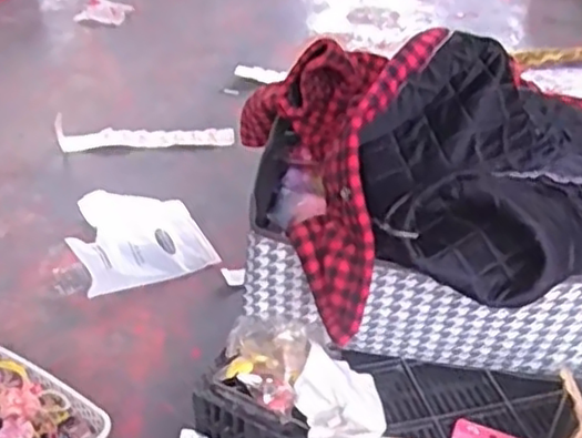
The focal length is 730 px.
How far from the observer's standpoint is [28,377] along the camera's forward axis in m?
0.975

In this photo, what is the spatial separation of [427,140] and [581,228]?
0.553ft

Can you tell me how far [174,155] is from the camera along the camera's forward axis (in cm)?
161.5

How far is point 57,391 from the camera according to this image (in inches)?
38.05

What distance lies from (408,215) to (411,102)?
0.417ft

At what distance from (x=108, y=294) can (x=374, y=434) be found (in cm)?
59.4

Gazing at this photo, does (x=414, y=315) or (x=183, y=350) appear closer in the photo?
(x=414, y=315)

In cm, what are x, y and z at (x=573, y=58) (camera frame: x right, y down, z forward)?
(73.1, -41.6, 203.3)

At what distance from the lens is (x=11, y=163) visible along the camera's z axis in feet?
5.009

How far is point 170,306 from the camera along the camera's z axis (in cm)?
124.0

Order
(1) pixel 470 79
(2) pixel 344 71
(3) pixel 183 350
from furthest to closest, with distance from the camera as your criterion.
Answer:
(3) pixel 183 350
(2) pixel 344 71
(1) pixel 470 79

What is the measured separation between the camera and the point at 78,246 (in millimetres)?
1292

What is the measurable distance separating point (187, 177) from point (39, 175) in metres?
0.322

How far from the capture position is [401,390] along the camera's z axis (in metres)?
0.898

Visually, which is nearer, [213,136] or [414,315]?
[414,315]

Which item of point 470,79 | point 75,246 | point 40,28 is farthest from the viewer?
point 40,28

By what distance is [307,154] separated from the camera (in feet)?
3.232

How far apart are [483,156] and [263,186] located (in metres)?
0.247

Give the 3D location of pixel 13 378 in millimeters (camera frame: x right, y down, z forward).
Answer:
(-378, 217, 959)

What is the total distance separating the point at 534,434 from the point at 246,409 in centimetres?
32.1

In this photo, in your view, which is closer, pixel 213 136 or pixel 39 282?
pixel 39 282

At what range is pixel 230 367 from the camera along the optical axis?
0.839 meters

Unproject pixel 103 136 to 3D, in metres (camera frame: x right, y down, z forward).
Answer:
(-0.427, -0.187, 1.651)
